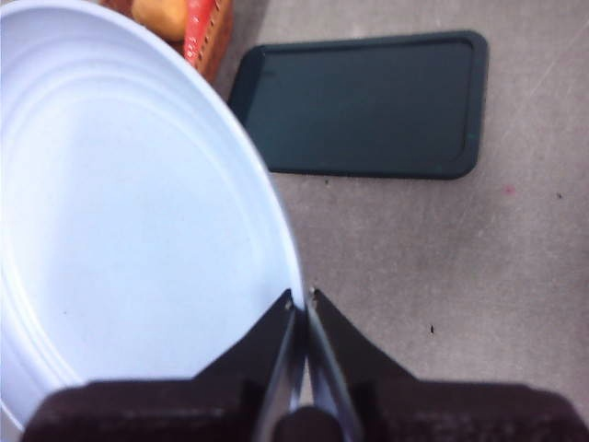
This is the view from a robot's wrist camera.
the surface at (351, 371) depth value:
3.3 inches
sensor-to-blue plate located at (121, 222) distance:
6.8 inches
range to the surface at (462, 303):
12.8 inches
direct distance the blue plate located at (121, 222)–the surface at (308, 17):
16.1 inches
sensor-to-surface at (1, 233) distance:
7.5 inches
